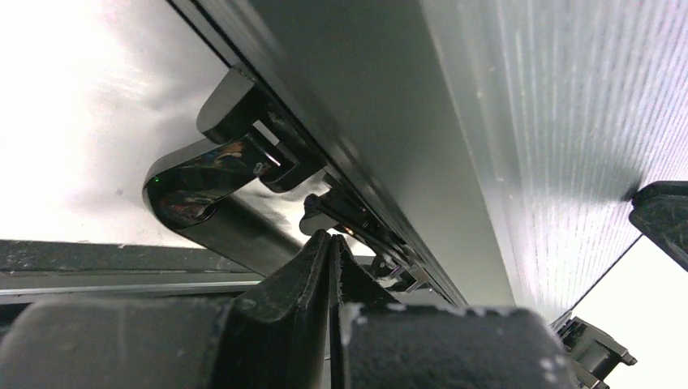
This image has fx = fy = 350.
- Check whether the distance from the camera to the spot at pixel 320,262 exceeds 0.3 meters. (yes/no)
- no
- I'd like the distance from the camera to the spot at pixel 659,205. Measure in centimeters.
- 13.4 centimeters
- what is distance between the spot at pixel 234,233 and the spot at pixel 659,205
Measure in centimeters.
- 16.6 centimeters
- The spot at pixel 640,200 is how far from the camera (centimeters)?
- 14.3 centimeters
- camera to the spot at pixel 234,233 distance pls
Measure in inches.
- 5.5 inches
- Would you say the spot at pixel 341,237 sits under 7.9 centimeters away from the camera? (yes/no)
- no
